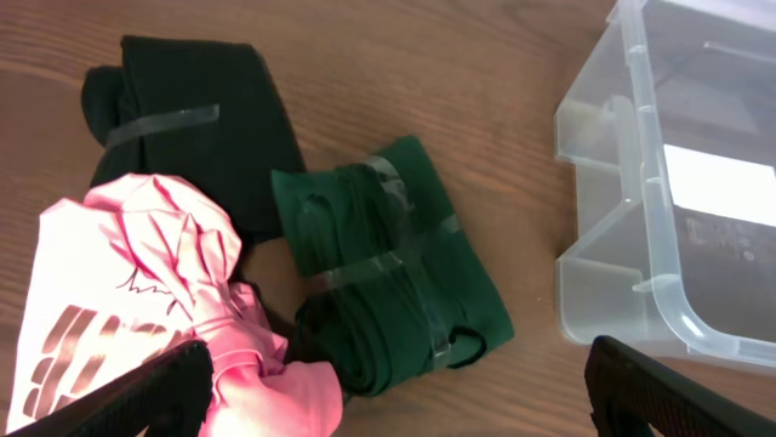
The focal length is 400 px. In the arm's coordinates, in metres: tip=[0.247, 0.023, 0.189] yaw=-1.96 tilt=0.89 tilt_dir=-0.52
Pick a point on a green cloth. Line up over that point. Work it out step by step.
Green cloth: at (365, 329)
Where the gripper would land: (348, 379)
Error right in the picture ≈ 0.009 m
Error up in the picture ≈ 0.028 m
Picture right, in the arm's axes = (cos(yaw), sin(yaw)) = (cos(-1.96), sin(-1.96)) = (-0.379, -0.925)
Picture up, in the arm's axes = (-sin(yaw), cos(yaw)) = (0.925, -0.379)
Move = error right × picture right + error up × picture up = 0.009 × (-0.379, -0.925) + 0.028 × (0.925, -0.379) = (0.022, -0.019) m
New position = tip + move = (0.247, 0.023) + (0.022, -0.019) = (0.269, 0.004) m
Length of the move = √(0.022² + (-0.019)²) = 0.029 m
Lined up before moving (within 0.02 m)? 0.029 ≥ 0.02, so no
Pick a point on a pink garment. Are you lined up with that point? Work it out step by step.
Pink garment: at (130, 293)
Where the gripper would land: (348, 379)
Error right in the picture ≈ -0.132 m
Error up in the picture ≈ 0.046 m
Picture right, in the arm's axes = (cos(yaw), sin(yaw)) = (cos(-1.96), sin(-1.96)) = (-0.379, -0.925)
Picture up, in the arm's axes = (-sin(yaw), cos(yaw)) = (0.925, -0.379)
Move = error right × picture right + error up × picture up = -0.132 × (-0.379, -0.925) + 0.046 × (0.925, -0.379) = (0.093, 0.105) m
New position = tip + move = (0.247, 0.023) + (0.093, 0.105) = (0.340, 0.128) m
Length of the move = √(0.093² + 0.105²) = 0.140 m
Lined up (within 0.02 m)? 0.140 ≥ 0.02, so no
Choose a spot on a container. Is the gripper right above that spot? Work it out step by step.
Container: at (685, 97)
Where the gripper would land: (348, 379)
Error right in the picture ≈ 0.311 m
Error up in the picture ≈ 0.254 m
Picture right, in the arm's axes = (cos(yaw), sin(yaw)) = (cos(-1.96), sin(-1.96)) = (-0.379, -0.925)
Picture up, in the arm's axes = (-sin(yaw), cos(yaw)) = (0.925, -0.379)
Move = error right × picture right + error up × picture up = 0.311 × (-0.379, -0.925) + 0.254 × (0.925, -0.379) = (0.117, -0.384) m
New position = tip + move = (0.247, 0.023) + (0.117, -0.384) = (0.364, -0.361) m
Length of the move = √(0.117² + (-0.384)²) = 0.401 m
Lined up (within 0.02 m)? 0.401 ≥ 0.02, so no
